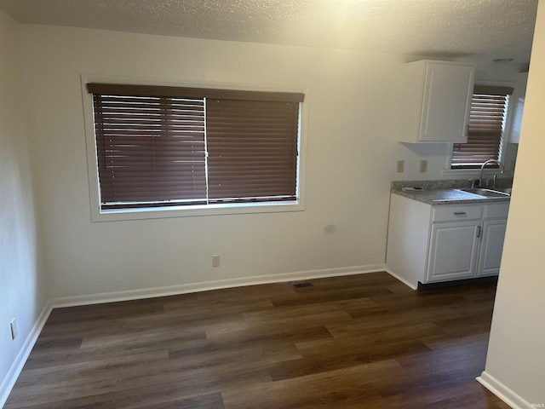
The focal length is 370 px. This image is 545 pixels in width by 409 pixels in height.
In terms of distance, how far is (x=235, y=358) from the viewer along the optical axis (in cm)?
245

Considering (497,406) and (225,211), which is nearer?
(497,406)

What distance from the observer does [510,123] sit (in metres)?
4.12

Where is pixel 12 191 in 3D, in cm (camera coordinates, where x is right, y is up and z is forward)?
(-165, 8, 233)

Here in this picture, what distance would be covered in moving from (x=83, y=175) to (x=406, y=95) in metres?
2.98

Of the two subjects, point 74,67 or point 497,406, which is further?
point 74,67

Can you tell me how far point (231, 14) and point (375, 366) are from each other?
8.07 feet

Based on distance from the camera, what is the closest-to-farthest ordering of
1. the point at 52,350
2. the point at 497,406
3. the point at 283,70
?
1. the point at 497,406
2. the point at 52,350
3. the point at 283,70

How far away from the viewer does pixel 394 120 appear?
143 inches

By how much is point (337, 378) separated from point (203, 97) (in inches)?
92.4

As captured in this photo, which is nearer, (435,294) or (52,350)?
(52,350)

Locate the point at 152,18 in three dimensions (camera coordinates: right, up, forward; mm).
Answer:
(-808, 1257, 2479)

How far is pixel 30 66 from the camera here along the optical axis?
269cm

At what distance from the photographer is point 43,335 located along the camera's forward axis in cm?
266

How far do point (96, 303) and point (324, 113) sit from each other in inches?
103

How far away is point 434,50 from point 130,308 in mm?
3494

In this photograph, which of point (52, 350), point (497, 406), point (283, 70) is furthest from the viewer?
point (283, 70)

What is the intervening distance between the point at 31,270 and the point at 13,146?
0.90 m

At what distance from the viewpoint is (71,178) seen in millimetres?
2920

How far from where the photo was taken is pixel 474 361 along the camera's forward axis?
243 cm

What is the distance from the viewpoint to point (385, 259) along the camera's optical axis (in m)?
3.96

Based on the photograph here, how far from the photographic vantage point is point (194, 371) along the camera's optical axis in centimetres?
231

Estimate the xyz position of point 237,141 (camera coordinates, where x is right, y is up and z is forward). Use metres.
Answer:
(-0.31, 0.56, 3.26)
